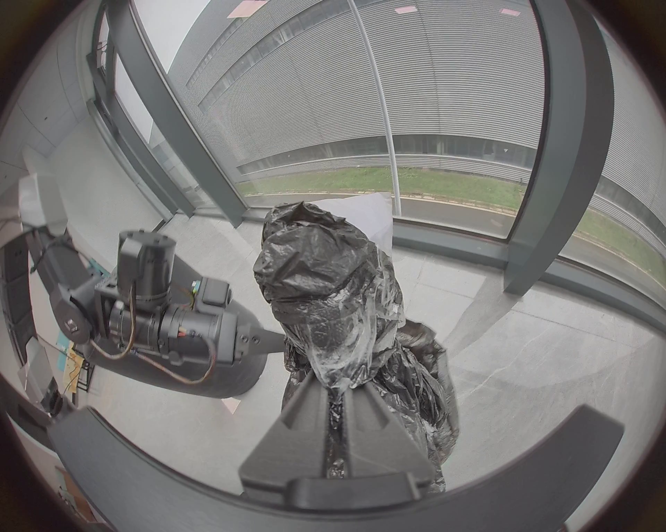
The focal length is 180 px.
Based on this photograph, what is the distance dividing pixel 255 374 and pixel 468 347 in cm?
58.8

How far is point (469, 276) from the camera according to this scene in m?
0.45

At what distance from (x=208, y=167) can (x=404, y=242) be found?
3.614 feet

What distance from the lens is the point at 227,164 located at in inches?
31.93

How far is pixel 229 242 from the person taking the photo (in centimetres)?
102.4

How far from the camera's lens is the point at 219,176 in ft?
2.92

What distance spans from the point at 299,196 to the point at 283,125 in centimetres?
31.1

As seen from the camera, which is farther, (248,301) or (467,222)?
(248,301)

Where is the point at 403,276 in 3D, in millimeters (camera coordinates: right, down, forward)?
(221, 30, 533)

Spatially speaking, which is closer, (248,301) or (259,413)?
(259,413)

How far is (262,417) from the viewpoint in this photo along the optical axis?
1.292 ft

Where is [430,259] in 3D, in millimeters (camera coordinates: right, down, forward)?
(313, -22, 530)

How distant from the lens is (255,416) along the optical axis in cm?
40.1

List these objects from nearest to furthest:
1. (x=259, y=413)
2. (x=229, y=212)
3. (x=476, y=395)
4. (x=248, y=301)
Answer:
(x=476, y=395)
(x=259, y=413)
(x=248, y=301)
(x=229, y=212)

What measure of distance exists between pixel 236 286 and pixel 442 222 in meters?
0.88

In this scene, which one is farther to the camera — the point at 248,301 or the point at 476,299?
the point at 248,301

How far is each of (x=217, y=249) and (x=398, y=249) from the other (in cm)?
106.2

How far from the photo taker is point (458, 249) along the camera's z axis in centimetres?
46.9

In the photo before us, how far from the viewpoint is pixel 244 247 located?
923 millimetres

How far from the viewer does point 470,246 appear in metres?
0.46

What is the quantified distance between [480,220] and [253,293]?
856mm

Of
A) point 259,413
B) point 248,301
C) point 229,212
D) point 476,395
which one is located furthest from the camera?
point 229,212

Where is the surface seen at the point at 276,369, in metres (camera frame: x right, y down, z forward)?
(-0.168, 0.306, 0.481)
